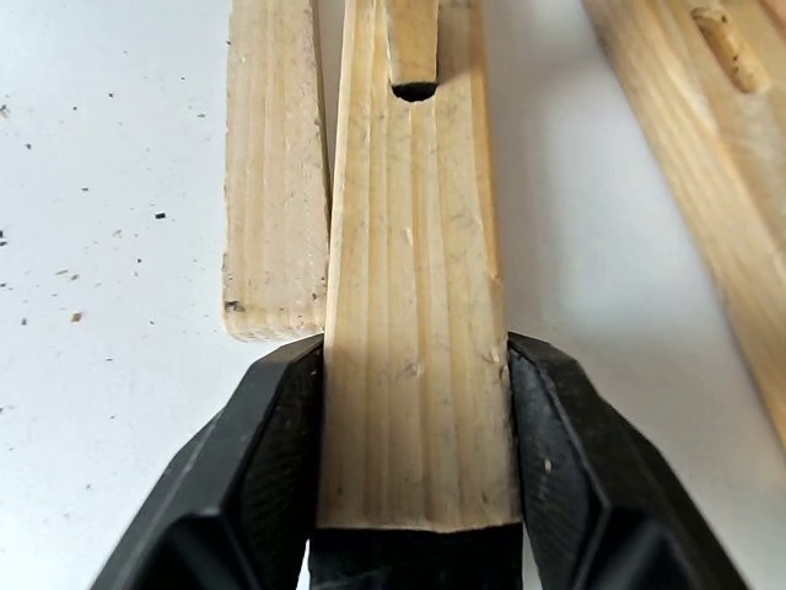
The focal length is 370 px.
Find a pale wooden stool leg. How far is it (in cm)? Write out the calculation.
Location: (412, 306)
Edge pixels: (329, 266), (499, 266)
Size in the image = 499 - 329 = 170 px
Actual size: about 4.0 cm
Depth = focal length * actual size / size in the image = 370 * 4.0 / 170 = 8.7 cm
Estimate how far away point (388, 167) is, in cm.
9.5
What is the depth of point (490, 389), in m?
0.078
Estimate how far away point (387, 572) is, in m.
0.071
